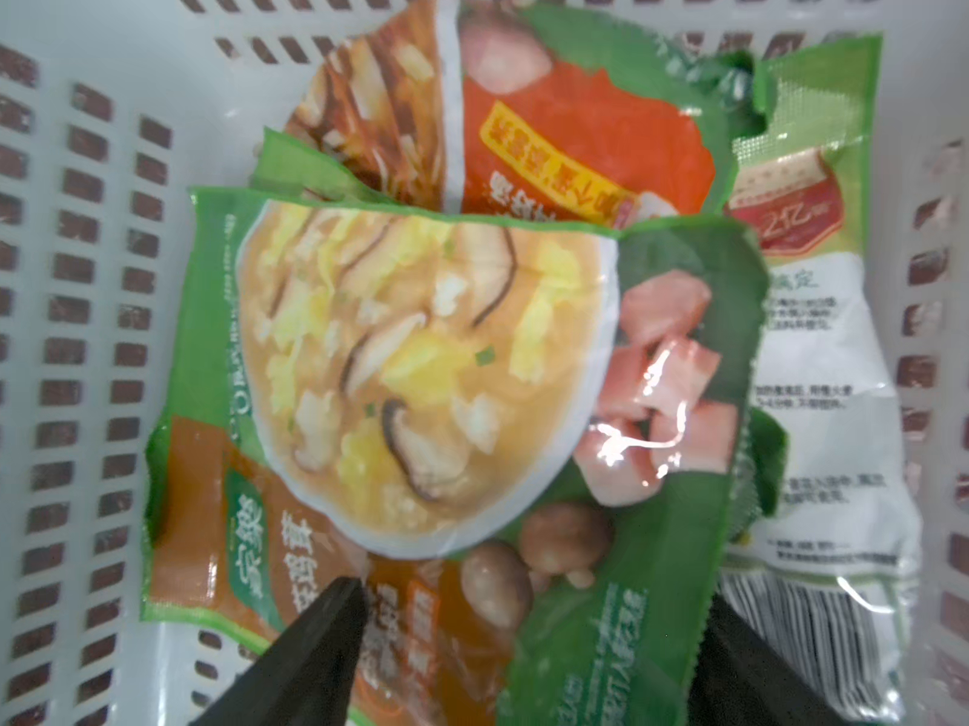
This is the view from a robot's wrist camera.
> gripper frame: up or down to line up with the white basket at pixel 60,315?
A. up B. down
A.
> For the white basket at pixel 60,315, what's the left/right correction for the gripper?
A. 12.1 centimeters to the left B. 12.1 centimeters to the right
A.
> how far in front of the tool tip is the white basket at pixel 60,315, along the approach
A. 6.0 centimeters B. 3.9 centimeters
B.
